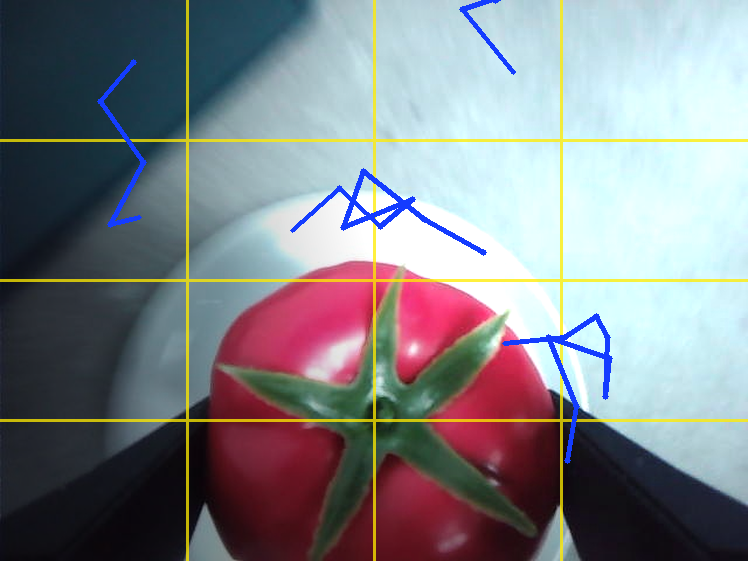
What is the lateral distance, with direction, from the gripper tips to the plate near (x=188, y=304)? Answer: From here, 8.1 cm to the left.
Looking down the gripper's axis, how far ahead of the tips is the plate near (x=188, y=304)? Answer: Around 9.7 cm to go.
